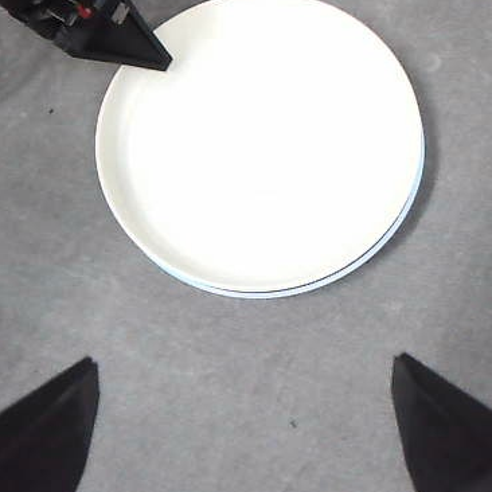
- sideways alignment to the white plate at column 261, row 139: right 1.1 cm
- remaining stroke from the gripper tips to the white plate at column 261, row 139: 30.4 cm
